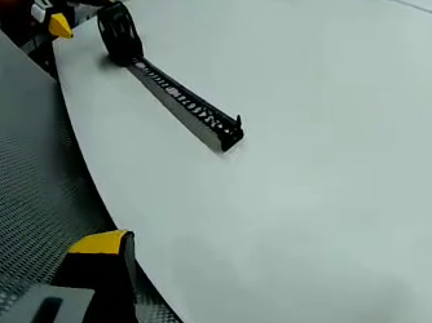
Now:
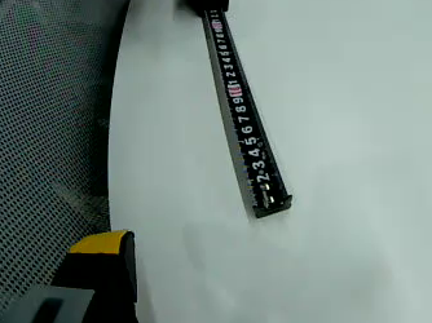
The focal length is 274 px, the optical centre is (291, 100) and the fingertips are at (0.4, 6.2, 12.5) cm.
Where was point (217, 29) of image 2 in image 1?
[142, 66]
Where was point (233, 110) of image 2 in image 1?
[180, 102]
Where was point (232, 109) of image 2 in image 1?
[178, 102]
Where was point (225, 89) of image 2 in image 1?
[166, 93]
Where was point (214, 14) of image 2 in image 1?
[135, 60]
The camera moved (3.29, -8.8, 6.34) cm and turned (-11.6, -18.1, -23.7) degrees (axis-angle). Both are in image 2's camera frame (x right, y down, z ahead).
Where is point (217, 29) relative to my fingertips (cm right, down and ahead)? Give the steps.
Match in image 1: (142, 66)
Lens distortion: too large to triangulate
Estimated depth: about 27.4 cm
Right of the camera: about -7.7 cm
Down from the camera: about -7.5 cm
From the fingertips = (right, down, depth) - fingertips = (-7.7, -7.5, 27.4) - (0.4, 6.2, 12.5) = (-8.1, -13.7, 14.9) cm
Between the fingers? no
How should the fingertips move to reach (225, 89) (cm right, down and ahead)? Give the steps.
Match in image 1: (166, 93)
Lens distortion: significant, but it mostly cancels in the depth
Without the rotation = (166, 93) rotated by (11.6, 18.1, 23.7) degrees = (279, 9)
Disparity in y = 9 - 89 = -80 px
Pixels from centre = 9 - 100 = -91 px
Depth = (focal length * move down - pixels from centre * move ahead) / disparity = (274 * (-8.8) - (-91) * 6.34) / (-80) = (-2411.2 - (-576.94)) / (-80) = -1834.26 / (-80) = 22.9 cm
Right of the camera = (x - centre x) * depth / focal length = (225 - 291) * 22.9 / 274 = -5.5 cm
Down from the camera = (y - centre y) * depth / focal length = (89 - 100) * 22.9 / 274 = -0.9 cm
From the fingertips = (right, down, depth) - fingertips = (-5.5, -0.9, 22.9) - (0.4, 6.2, 12.5) = (-5.9, -7.1, 10.4) cm
Between the fingers? no
